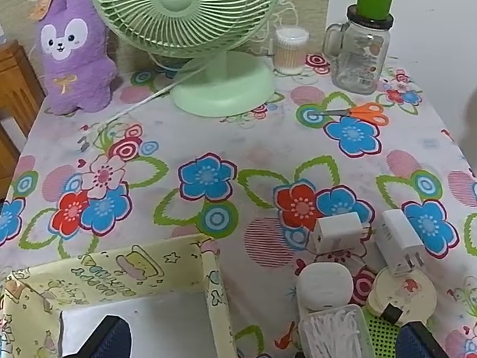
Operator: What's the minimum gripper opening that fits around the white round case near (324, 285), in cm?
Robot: 5.5
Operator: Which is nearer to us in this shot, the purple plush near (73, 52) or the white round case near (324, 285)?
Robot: white round case
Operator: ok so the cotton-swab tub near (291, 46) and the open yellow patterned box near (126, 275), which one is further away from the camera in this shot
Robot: cotton-swab tub
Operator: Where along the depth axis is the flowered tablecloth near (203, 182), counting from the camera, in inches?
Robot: 16.6
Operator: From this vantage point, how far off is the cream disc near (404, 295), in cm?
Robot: 32.7
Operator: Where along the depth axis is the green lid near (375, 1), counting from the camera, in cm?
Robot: 38.6
